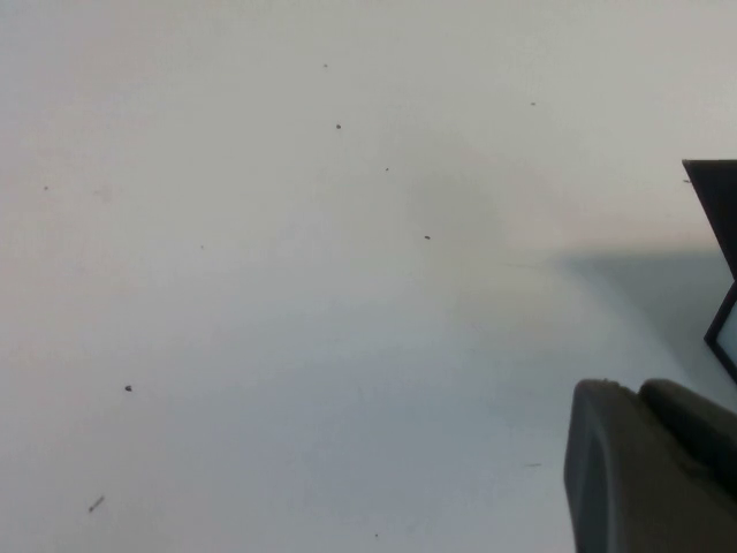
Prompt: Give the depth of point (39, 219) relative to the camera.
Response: 0.388 m

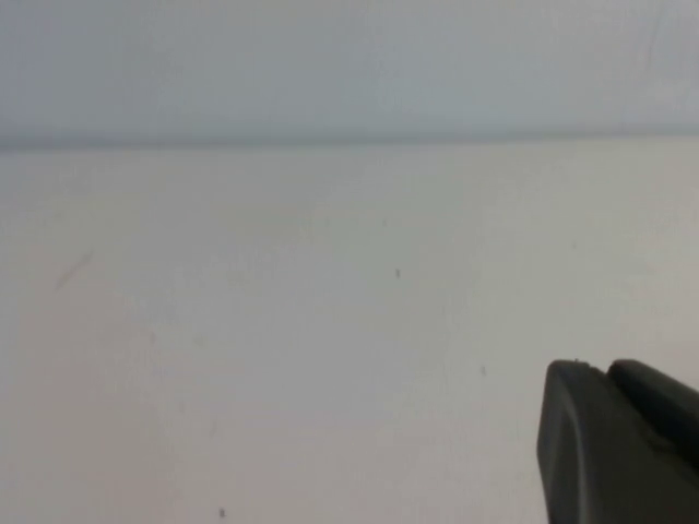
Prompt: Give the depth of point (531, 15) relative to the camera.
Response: 0.655 m

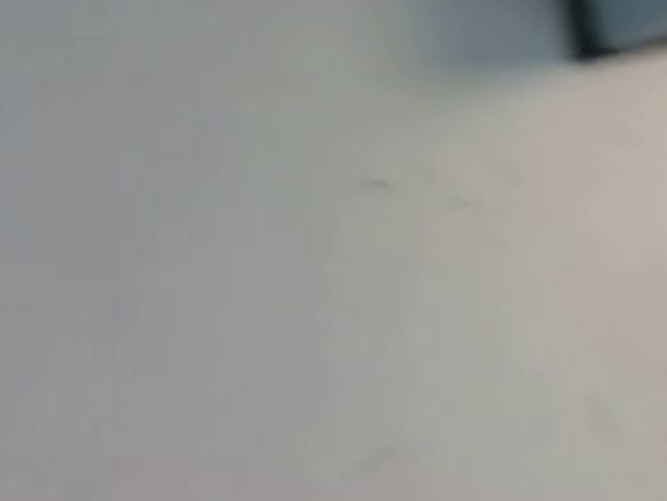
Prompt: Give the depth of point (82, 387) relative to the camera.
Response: 0.227 m

